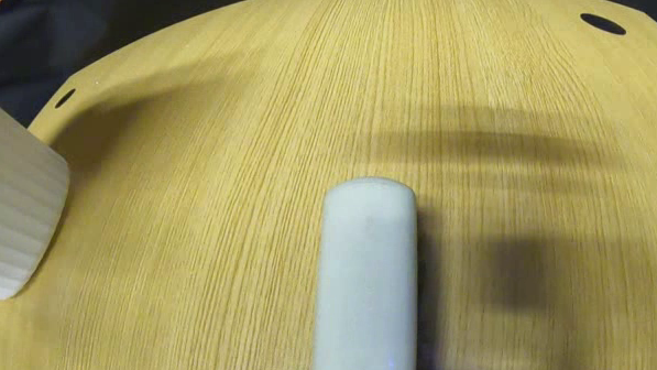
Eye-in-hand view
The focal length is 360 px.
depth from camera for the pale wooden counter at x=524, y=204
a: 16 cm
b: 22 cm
a
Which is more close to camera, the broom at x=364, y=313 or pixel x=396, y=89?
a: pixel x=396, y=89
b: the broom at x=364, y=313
b
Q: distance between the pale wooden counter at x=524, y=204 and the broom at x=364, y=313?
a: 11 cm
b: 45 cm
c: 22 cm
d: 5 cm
a
